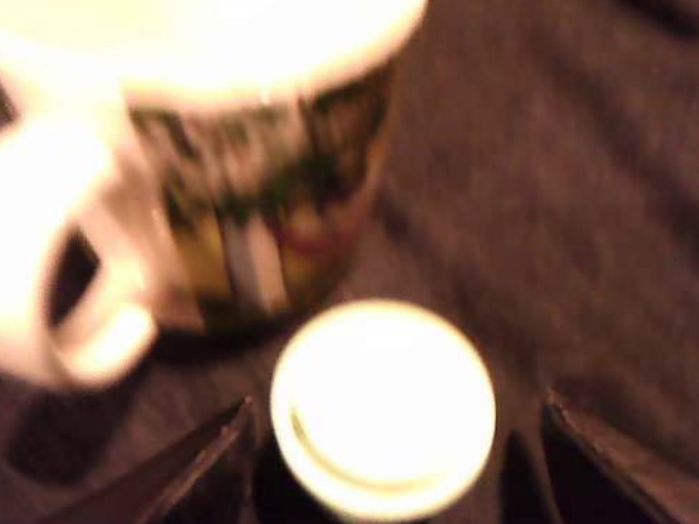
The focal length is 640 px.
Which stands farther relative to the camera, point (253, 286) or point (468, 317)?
point (468, 317)

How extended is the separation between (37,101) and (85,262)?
74 mm

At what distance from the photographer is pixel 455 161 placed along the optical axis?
191mm

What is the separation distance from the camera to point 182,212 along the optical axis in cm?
11.3

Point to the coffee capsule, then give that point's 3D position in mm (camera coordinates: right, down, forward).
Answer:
(381,408), at (5, 24, 103)

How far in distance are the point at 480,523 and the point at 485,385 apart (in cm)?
4.1

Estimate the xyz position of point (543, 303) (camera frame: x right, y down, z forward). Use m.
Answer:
(0.050, 0.011, 0.165)

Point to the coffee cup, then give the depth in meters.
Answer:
(196, 112), 0.094 meters

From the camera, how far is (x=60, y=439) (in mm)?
138

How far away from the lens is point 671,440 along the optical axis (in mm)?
145

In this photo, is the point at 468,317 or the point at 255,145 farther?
the point at 468,317

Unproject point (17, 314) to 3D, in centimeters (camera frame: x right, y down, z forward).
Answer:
(-4.7, 0.7, 9.3)

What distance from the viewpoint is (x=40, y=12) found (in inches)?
4.57

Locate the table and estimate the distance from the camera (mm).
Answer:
(649, 212), 185 mm

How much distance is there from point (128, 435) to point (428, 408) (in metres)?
0.071

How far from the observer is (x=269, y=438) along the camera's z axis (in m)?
0.141

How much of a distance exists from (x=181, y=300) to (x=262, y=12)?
65 mm

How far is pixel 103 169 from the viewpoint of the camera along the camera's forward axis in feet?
0.318

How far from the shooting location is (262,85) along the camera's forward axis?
3.67 inches
